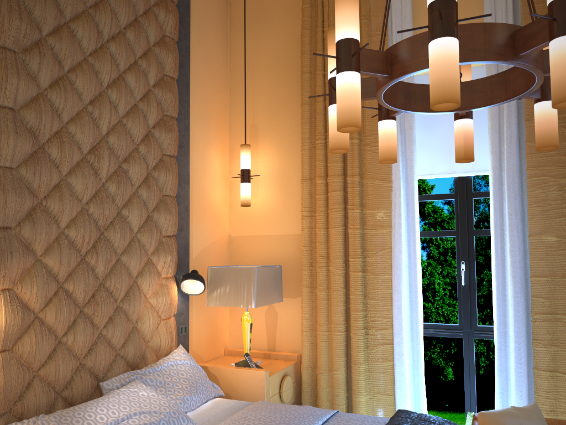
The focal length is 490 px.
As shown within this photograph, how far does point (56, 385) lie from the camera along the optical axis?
259 centimetres

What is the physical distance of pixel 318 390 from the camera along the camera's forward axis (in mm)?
3821

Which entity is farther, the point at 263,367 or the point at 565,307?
the point at 263,367

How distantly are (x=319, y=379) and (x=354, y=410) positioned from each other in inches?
13.6

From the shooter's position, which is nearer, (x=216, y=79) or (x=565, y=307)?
(x=565, y=307)

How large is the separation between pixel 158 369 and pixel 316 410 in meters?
1.03

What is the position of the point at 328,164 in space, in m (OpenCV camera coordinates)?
(0.36, -0.47, 3.90)

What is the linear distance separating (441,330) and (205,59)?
298cm

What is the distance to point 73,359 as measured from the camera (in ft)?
8.83

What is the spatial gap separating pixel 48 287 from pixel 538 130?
8.06 feet

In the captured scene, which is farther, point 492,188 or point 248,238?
point 248,238

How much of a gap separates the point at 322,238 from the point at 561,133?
1824 millimetres

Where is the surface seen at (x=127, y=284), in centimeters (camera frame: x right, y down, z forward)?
(-98, 39, 309)

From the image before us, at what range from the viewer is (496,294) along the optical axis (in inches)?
136

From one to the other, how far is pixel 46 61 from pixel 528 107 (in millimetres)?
3059

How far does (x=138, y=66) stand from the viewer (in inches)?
129

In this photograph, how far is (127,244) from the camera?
10.3ft

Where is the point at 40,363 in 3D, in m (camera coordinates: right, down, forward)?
(-1.24, 0.71, 2.49)

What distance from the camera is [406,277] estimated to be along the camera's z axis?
3.71m

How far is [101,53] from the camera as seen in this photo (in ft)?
9.71

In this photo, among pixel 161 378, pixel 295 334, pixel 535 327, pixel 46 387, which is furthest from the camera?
pixel 295 334

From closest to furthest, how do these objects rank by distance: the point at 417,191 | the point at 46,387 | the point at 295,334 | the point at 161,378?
the point at 46,387 → the point at 161,378 → the point at 417,191 → the point at 295,334

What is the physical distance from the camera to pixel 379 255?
12.3 ft
